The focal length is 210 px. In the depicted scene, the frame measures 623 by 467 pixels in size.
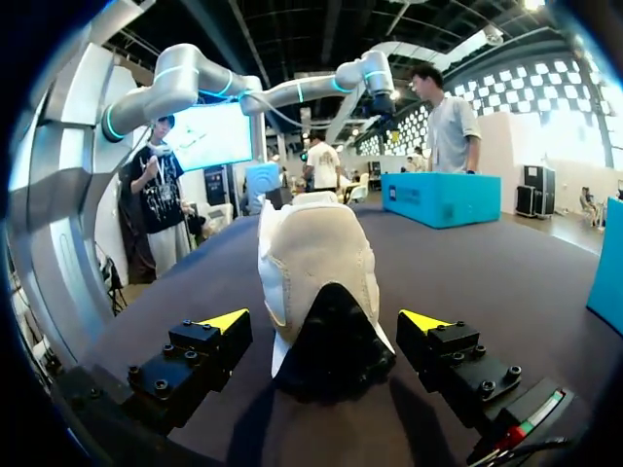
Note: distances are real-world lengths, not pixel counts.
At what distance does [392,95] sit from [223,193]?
4.580 metres

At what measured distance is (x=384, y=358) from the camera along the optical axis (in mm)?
119

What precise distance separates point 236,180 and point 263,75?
3815 millimetres

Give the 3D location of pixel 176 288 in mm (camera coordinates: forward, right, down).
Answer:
(273, -251, 84)

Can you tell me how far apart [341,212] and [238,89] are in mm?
746

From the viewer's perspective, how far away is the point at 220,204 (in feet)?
14.132

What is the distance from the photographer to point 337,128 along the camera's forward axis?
7151 mm

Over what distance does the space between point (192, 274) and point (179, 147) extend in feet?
6.011

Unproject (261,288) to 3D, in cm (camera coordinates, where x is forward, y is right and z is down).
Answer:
(27.2, -8.9, 6.9)

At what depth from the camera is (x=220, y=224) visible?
12.482ft

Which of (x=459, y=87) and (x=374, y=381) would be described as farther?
(x=459, y=87)

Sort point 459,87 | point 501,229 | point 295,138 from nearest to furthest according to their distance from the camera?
point 501,229 → point 459,87 → point 295,138

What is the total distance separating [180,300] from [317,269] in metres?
0.262

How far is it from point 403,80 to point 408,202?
716.5 centimetres

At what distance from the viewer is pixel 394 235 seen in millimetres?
445

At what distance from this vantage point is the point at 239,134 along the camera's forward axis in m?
1.662

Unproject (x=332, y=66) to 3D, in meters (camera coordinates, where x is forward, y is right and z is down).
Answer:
(4.510, 0.217, -5.154)

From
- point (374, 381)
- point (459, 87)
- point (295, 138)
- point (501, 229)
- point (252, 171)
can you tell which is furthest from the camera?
point (295, 138)

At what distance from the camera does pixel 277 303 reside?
0.351 feet

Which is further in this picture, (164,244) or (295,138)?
(295,138)

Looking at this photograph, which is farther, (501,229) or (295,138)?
(295,138)

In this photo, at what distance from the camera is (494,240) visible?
0.338 m

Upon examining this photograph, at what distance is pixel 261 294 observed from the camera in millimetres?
255
